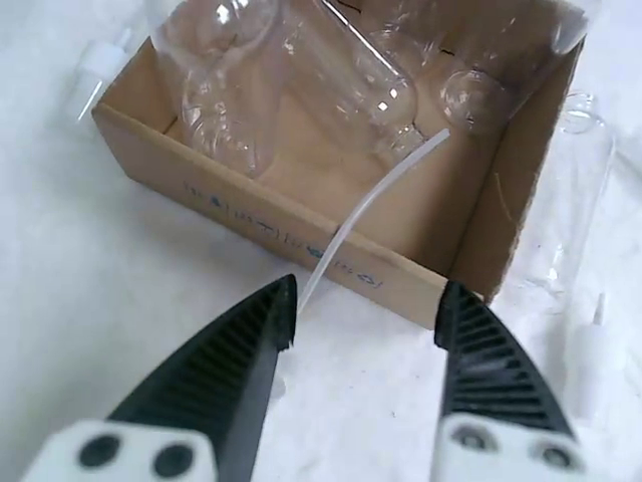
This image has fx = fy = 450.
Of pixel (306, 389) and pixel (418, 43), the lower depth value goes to pixel (306, 389).
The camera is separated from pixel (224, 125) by 223mm.
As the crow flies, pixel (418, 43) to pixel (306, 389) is 188mm.
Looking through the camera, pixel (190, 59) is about 193mm away.
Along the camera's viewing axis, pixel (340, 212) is 218mm out.
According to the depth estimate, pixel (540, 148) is 189mm from the camera.
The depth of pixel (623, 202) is 245mm.
